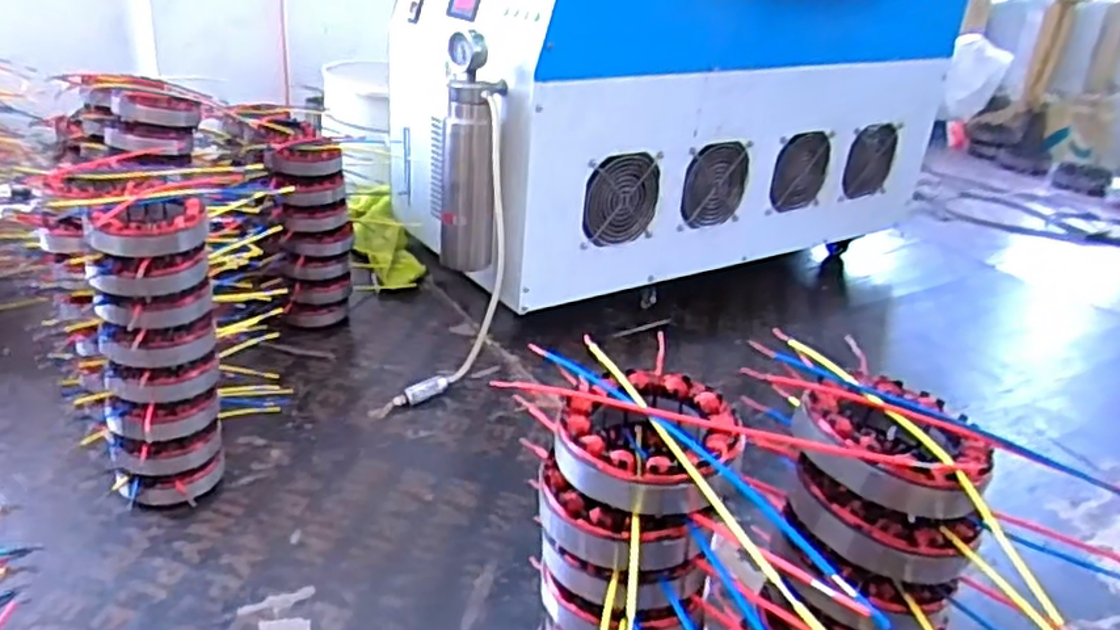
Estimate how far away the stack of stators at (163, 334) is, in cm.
65.1
